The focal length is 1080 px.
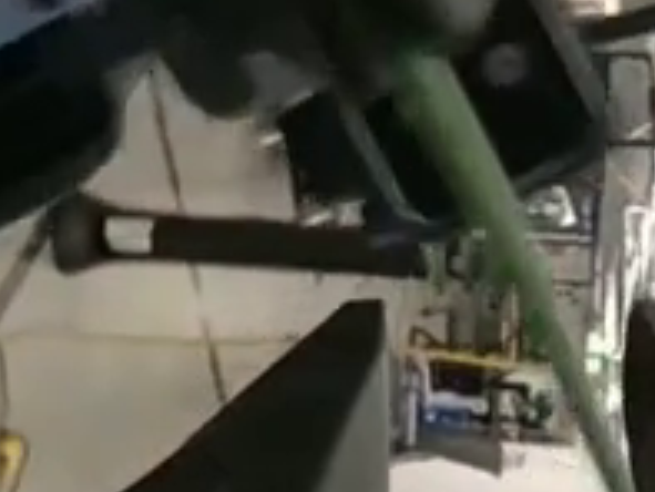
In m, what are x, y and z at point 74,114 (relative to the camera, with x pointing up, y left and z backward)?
(0.022, 0.042, -0.184)

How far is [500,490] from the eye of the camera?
510.2 centimetres

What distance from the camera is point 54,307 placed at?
3.015 m

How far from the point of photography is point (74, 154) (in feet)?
0.619

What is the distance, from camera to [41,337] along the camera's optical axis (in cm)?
294.2

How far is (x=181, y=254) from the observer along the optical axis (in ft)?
9.936

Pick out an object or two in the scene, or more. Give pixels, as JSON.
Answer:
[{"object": "green stem", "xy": [507, 217]}]

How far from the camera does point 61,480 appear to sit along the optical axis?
10.303 ft

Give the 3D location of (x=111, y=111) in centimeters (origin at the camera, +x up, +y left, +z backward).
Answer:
(2.3, 3.6, -18.4)

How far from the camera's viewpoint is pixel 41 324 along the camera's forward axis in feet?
9.634

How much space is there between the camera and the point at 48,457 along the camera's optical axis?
3052 millimetres
